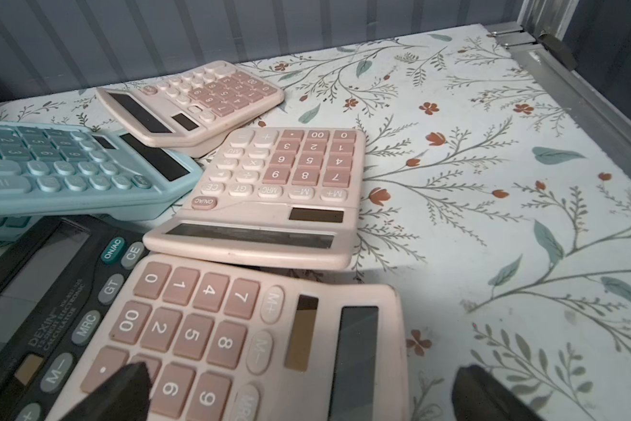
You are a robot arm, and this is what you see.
Say the move that gets the fingers lined up with the blue calculator at pixel (12, 167).
=> The offset is 18.0 cm to the left and 1.5 cm up.
Need the left-right offset of the pink calculator at pixel (272, 355) wrt the fingertips.
=> Just about 1.6 cm to the left.
Camera-to-pink calculator at pixel (272, 355) range?
=> Estimated at 14.7 cm.
Would moving the gripper 5.3 cm in its pointing direction leave it still before the blue calculator at pixel (12, 167)? Reply YES or NO.
=> YES
